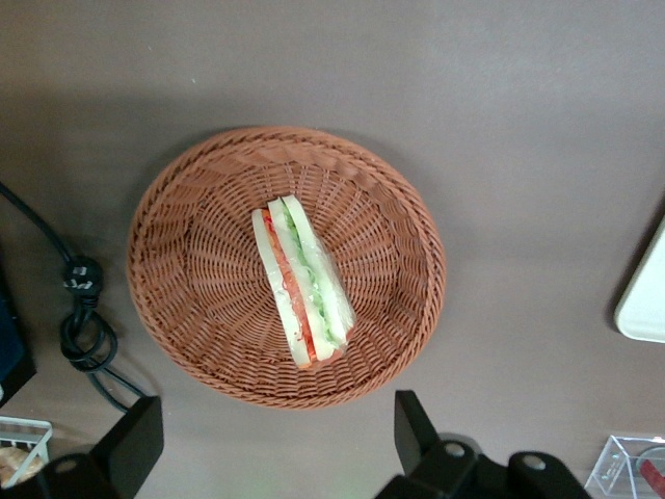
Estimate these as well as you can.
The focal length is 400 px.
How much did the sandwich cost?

The photo can't tell me that.

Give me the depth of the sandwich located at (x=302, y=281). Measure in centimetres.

Approximately 33.0 cm.

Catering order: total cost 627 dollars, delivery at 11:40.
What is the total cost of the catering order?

627 dollars

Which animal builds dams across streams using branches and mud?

The beaver

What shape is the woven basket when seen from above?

The woven basket is round.

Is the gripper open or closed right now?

The gripper is open, with a wide gap between its two black jaws.

